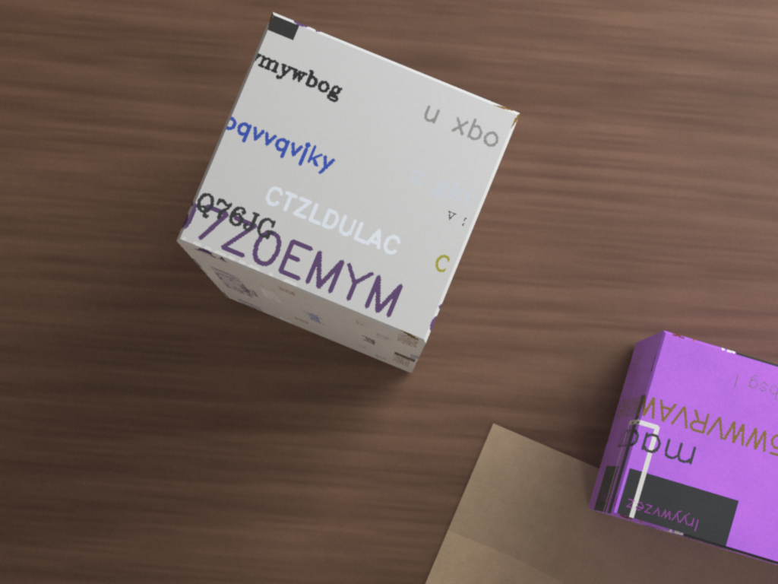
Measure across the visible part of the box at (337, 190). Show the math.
Actual size ~ 7.3 cm
Endpoints: (218, 141), (466, 243)
Size in the image = sqrt((466 - 218)**2 + (243 - 141)**2) = 268 px
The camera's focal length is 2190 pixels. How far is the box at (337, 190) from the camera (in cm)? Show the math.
Depth = focal length * actual size / size in the image = 2190 * 7.3 / 268 = 59.7 cm
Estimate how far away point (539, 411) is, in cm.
79.7
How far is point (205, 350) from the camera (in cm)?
79.8
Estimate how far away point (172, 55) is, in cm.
80.6
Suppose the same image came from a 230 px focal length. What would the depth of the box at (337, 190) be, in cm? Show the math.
Depth = focal length * actual size / size in the image = 230 * 7.3 / 268 = 6.3 cm
